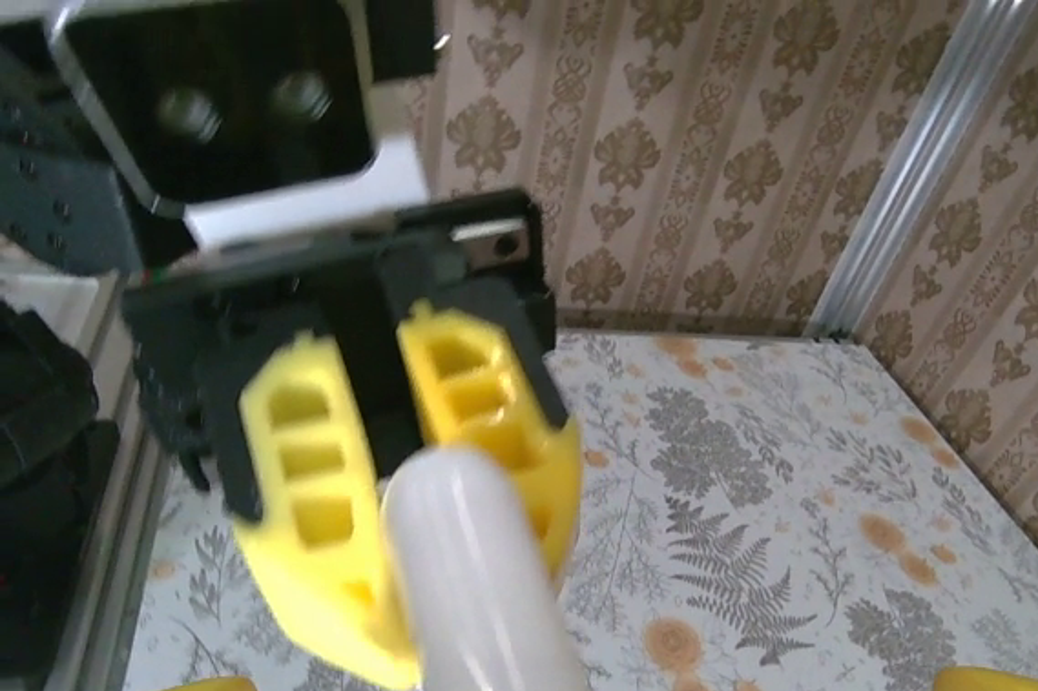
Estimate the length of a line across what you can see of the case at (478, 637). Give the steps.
Actual size ~ 2.3 cm
Endpoints: (418, 653), (563, 616)
Size in pixels = sqrt((563 - 418)**2 + (653 - 616)**2) = 150 px
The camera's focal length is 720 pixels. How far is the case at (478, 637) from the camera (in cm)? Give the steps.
Distance = focal length * actual size / size in pixels = 720 * 2.3 / 150 = 11.0 cm
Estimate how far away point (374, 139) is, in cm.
12.8
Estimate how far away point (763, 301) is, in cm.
87.0
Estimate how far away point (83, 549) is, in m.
0.425
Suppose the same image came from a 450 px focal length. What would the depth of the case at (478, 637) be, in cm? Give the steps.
Distance = focal length * actual size / size in pixels = 450 * 2.3 / 150 = 6.9 cm
